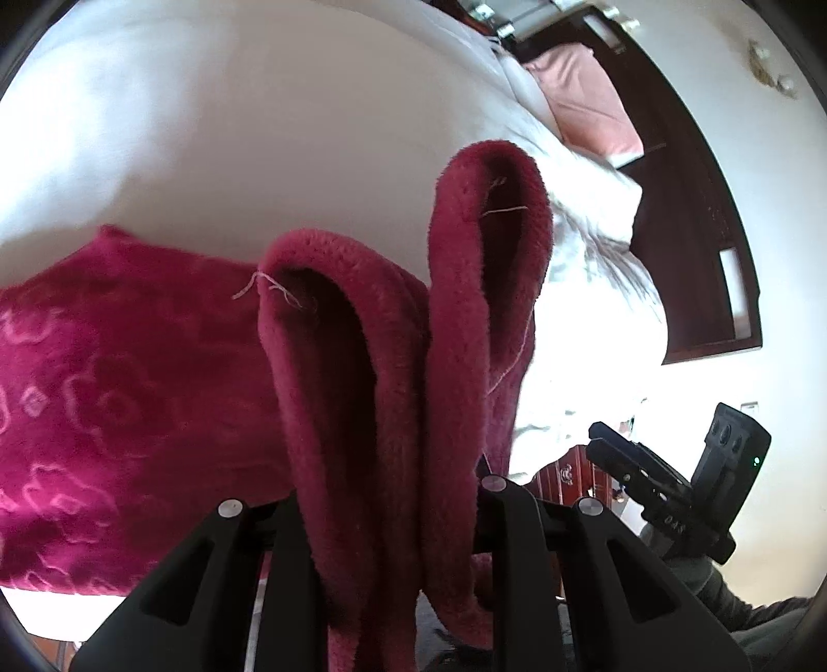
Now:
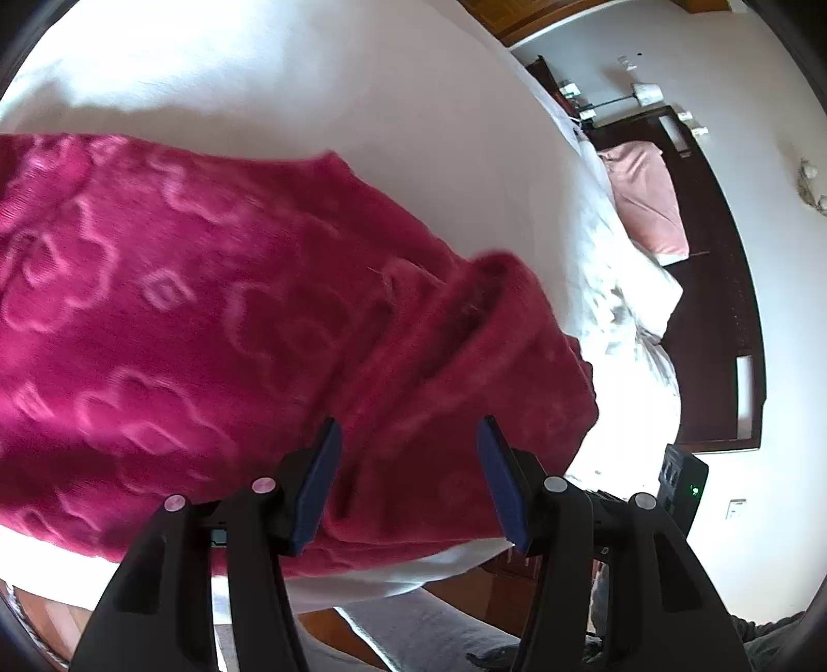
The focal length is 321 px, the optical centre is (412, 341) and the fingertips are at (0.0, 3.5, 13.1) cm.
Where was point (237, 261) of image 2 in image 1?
[60, 363]
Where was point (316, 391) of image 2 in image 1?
[136, 446]
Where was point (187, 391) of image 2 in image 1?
[67, 468]
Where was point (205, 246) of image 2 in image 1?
[40, 360]
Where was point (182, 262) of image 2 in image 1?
[34, 377]
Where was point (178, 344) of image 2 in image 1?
[52, 436]
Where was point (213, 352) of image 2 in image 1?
[71, 435]
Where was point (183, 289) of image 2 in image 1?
[41, 396]
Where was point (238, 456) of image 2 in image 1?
[116, 504]
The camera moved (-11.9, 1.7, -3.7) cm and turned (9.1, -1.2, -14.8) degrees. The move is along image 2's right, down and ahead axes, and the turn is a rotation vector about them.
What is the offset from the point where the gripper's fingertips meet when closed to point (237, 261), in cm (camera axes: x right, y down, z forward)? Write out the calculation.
In image 1: (60, 363)
Lens distortion: too large to triangulate
Estimated depth ≈ 12.7 cm
Right of the camera ≈ -8.0 cm
Down from the camera ≈ -3.6 cm
From the fingertips = (right, down, depth) - fingertips = (-8.0, -3.6, 12.7) - (0.0, 3.5, 13.1) = (-8.0, -7.1, -0.4) cm
If I closed now, would that point be between the fingertips? no
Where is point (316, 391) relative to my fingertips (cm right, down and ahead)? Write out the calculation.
In image 1: (136, 446)
Lens distortion: too large to triangulate
Estimated depth ≈ 14.2 cm
Right of the camera ≈ -4.5 cm
Down from the camera ≈ 2.3 cm
From the fingertips = (right, down, depth) - fingertips = (-4.5, 2.3, 14.2) - (0.0, 3.5, 13.1) = (-4.5, -1.2, 1.1) cm
If I closed now, would that point be between the fingertips? maybe
